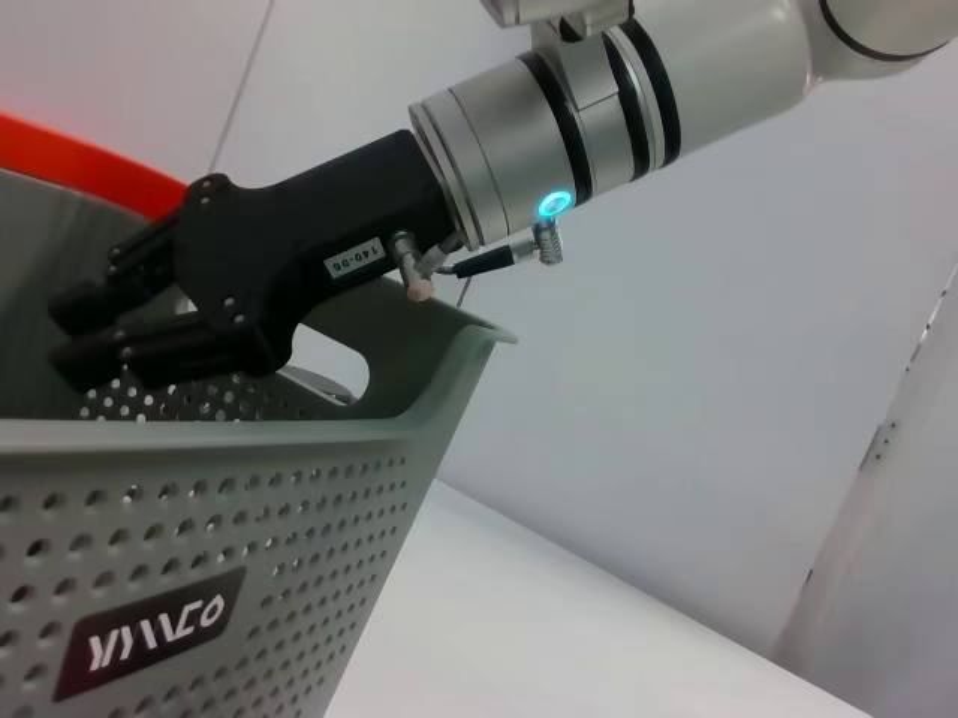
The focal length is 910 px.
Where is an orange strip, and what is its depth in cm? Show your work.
Pixel: (48, 156)
Opposite edges: (79, 190), (95, 146)
Size in the image = sqrt((95 - 79)^2 + (190 - 146)^2) = 47 px
Actual size: about 2.2 cm
Depth = focal length * actual size / size in the image = 910 * 2.2 / 47 = 42.6 cm
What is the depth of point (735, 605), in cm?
83.2
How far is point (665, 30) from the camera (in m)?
0.296
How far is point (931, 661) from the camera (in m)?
0.790
